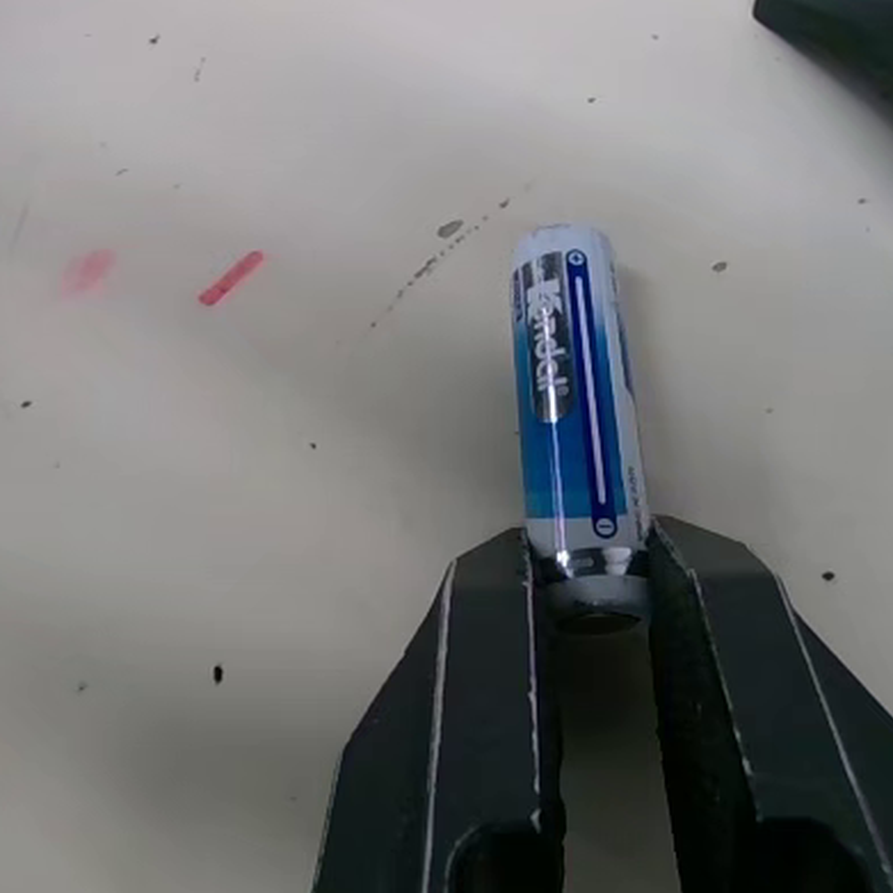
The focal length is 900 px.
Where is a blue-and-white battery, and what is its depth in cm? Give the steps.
Location: (588, 517)
Endpoints: (522, 428), (636, 420)
Size in the image = √((636 - 522)² + (428 - 420)²) = 114 px
Physical size ≈ 1.3 cm
Depth = focal length × physical size / size in the image = 900 × 1.3 / 114 = 10.3 cm
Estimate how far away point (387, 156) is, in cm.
13.7
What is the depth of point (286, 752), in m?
0.10
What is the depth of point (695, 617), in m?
0.07
